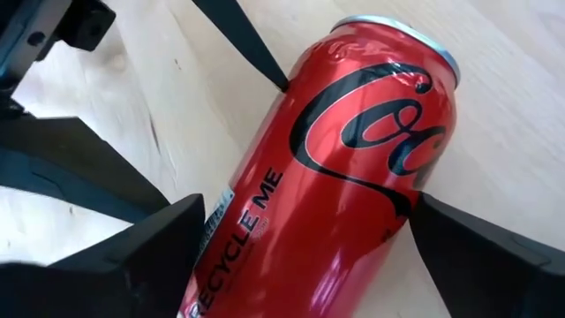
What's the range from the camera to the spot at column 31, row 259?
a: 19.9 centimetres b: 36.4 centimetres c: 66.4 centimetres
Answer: a
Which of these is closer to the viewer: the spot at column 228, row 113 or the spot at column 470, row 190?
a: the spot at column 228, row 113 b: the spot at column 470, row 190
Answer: b
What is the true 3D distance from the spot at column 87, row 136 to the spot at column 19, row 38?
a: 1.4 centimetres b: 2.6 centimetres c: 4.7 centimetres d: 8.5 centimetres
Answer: c
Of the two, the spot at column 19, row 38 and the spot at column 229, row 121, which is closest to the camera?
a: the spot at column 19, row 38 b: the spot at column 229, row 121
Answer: a
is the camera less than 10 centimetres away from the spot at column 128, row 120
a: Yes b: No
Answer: b
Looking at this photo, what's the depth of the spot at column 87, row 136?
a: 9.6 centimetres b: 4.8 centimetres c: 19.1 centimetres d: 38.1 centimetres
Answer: a
